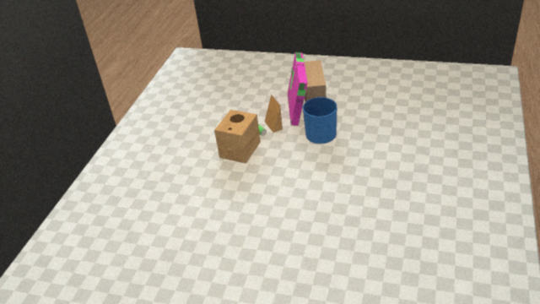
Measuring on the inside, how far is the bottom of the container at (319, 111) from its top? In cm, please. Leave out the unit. 5.7
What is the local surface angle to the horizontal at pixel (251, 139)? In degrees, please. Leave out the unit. 90
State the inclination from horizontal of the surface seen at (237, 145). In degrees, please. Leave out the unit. 90
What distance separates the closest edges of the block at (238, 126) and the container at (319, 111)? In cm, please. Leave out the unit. 8.1
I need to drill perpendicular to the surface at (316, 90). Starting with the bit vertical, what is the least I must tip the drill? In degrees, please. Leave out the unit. 89
